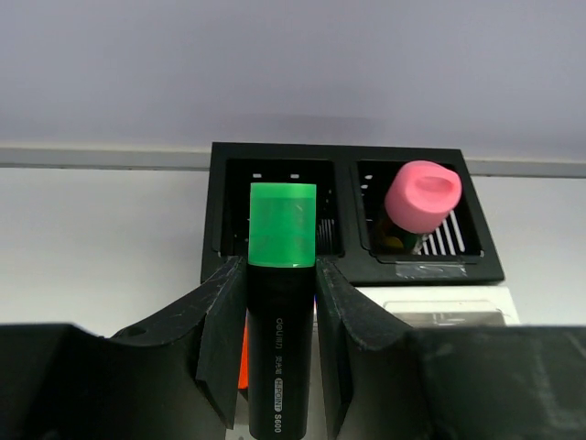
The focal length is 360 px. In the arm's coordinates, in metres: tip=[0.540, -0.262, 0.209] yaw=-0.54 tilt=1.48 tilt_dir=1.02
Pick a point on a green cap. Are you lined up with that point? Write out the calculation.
Green cap: at (282, 238)
Where the gripper would land if lowered straight down: (281, 264)
Offset right in the image: about -0.002 m
Offset up in the image: about -0.003 m
Image right, in the arm's axes = (cos(yaw), sin(yaw)) = (cos(-0.54), sin(-0.54)) = (0.858, -0.514)
Image up, in the arm's axes = (-sin(yaw), cos(yaw)) = (0.514, 0.858)
Move = offset right * image right + offset up * image up = -0.002 * (0.858, -0.514) + (-0.003) * (0.514, 0.858) = (-0.003, -0.002) m
New position = tip + move = (0.540, -0.262) + (-0.003, -0.002) = (0.537, -0.264) m
Distance to move = sqrt((-0.003)^2 + (-0.002)^2) = 0.004 m
Lined up (within 0.02 m)? 0.004 < 0.02, so yes
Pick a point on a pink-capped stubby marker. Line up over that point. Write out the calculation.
Pink-capped stubby marker: at (421, 197)
Where the gripper would land if lowered straight down: (281, 264)
Offset right in the image: about 0.089 m
Offset up in the image: about 0.070 m
Image right, in the arm's axes = (cos(yaw), sin(yaw)) = (cos(-0.54), sin(-0.54)) = (0.858, -0.514)
Image up, in the arm's axes = (-sin(yaw), cos(yaw)) = (0.514, 0.858)
Move = offset right * image right + offset up * image up = 0.089 * (0.858, -0.514) + 0.070 * (0.514, 0.858) = (0.112, 0.014) m
New position = tip + move = (0.540, -0.262) + (0.112, 0.014) = (0.652, -0.248) m
Distance to move = sqrt(0.112^2 + 0.014^2) = 0.113 m
Already lined up (within 0.02 m)? 0.113 >= 0.02, so no
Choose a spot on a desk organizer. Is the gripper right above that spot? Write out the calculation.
Desk organizer: at (346, 215)
Where the gripper would land if lowered straight down: (281, 264)
Offset right in the image: about 0.045 m
Offset up in the image: about 0.065 m
Image right, in the arm's axes = (cos(yaw), sin(yaw)) = (cos(-0.54), sin(-0.54)) = (0.858, -0.514)
Image up, in the arm's axes = (-sin(yaw), cos(yaw)) = (0.514, 0.858)
Move = offset right * image right + offset up * image up = 0.045 * (0.858, -0.514) + 0.065 * (0.514, 0.858) = (0.072, 0.033) m
New position = tip + move = (0.540, -0.262) + (0.072, 0.033) = (0.612, -0.229) m
Distance to move = sqrt(0.072^2 + 0.033^2) = 0.079 m
Lined up (within 0.02 m)? 0.079 >= 0.02, so no
